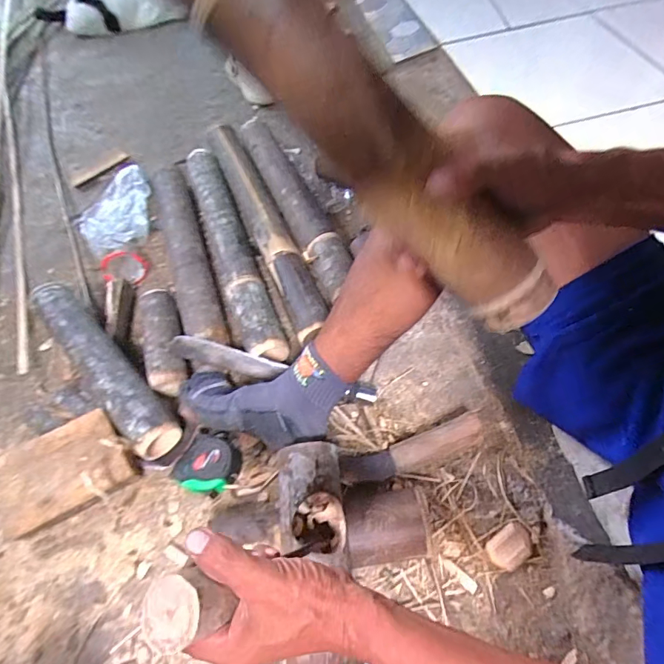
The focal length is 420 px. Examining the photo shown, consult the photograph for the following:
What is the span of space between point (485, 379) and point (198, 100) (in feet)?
3.29

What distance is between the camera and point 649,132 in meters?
1.21

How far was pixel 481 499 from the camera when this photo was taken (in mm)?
566

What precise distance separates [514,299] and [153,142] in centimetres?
105.0

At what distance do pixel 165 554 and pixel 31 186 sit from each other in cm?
94.4

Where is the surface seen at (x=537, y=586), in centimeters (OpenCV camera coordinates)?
(25.6, 31.7, 52.9)

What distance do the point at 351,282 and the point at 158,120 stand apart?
88.2cm

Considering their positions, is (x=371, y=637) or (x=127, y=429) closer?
(x=371, y=637)

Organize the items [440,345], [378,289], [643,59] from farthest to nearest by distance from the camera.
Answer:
[643,59] > [440,345] > [378,289]

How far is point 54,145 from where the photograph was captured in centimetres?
108.2

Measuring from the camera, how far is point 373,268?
0.50m

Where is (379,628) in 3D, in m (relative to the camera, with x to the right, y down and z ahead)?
(0.031, 0.193, 0.277)

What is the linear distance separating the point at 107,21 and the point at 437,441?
5.510 feet

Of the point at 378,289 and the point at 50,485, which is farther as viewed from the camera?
the point at 50,485

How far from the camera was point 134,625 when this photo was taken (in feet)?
1.70

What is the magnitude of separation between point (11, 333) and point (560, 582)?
96.2cm

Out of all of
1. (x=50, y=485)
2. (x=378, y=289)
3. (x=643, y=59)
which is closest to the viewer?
(x=378, y=289)

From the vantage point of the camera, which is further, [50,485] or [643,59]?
[643,59]

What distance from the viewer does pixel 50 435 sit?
1.941 ft

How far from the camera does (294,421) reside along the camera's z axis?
1.782 ft

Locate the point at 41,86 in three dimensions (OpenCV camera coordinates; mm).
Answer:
(-837, -709, 1225)

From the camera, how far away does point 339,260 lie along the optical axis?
0.72 metres

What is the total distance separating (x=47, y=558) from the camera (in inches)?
22.22
